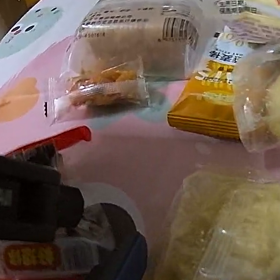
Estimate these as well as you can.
(1) Answer this for the image: the surface at <249, 42> closer to the camera than the surface at <97, 84>?
Solution: yes
(2) Order the surface at <191, 251> and the yellow pouch at <211, 89> by distance to the camera: which is closest?
Solution: surface at <191, 251>
(3) Which lies at the greater depth: the brownie pack at <36, 256> or the surface at <240, 144>?
Solution: surface at <240, 144>
(4) Does the camera see the surface at <117, 240> at a greater distance than the surface at <144, 76>?
Solution: no
(5) what is distance of the surface at <13, 68> to the camera
Measure in inches. Just the number.
Solution: 11.4
